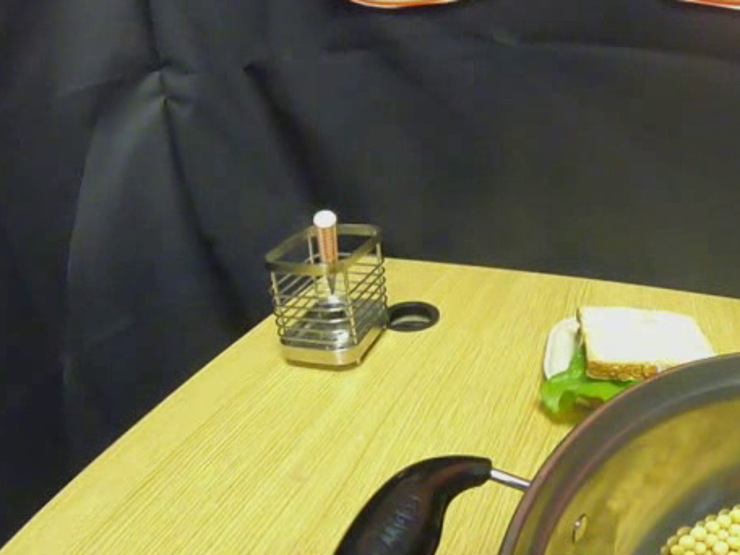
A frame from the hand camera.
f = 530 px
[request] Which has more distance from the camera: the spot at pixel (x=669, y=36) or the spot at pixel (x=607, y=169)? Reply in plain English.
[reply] The spot at pixel (x=607, y=169), by depth.
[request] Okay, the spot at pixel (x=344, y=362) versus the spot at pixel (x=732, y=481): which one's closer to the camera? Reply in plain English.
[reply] The spot at pixel (x=732, y=481) is nearer.
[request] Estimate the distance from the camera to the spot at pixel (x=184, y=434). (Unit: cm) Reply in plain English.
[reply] 32.3 cm, roughly.
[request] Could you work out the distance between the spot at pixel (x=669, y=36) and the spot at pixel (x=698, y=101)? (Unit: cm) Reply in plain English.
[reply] It comes to 8.0 cm.
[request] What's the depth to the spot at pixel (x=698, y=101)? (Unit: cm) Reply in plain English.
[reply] The depth is 39.7 cm.
